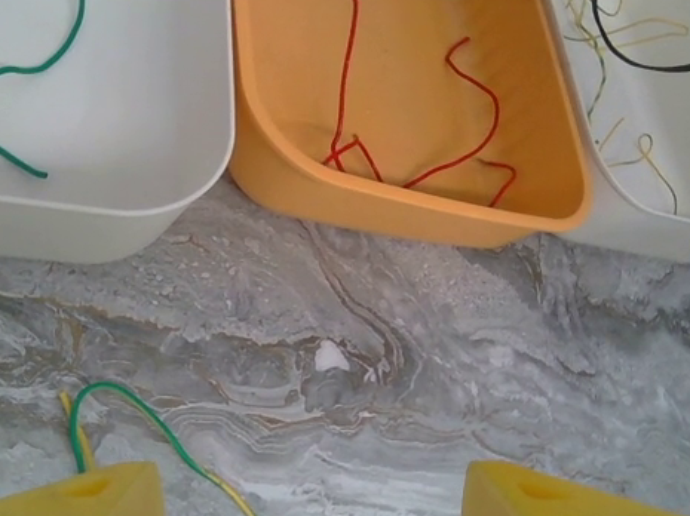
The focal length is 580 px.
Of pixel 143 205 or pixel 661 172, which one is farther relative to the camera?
pixel 661 172

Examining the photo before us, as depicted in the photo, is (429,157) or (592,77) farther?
(592,77)

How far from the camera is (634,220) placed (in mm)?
427

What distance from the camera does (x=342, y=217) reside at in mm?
321

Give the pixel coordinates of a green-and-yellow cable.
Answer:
(223,485)

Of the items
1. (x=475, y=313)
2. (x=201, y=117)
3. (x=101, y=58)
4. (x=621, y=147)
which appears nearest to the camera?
(x=201, y=117)

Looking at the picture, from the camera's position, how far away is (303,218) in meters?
0.329

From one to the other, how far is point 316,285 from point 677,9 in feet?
1.737

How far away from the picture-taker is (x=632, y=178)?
562 millimetres

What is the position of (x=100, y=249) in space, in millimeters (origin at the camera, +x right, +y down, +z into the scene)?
(-104, -4, 240)

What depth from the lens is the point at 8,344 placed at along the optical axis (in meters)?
0.238

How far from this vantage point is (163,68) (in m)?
0.322

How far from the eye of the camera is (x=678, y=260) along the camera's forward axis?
0.533 meters

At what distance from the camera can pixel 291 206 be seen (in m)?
0.311

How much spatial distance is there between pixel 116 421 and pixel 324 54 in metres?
0.277

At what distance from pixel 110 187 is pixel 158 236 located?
4.2 centimetres

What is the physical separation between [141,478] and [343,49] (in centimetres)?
38.1

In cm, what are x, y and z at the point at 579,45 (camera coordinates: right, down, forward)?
(23.4, -21.4, 60.5)
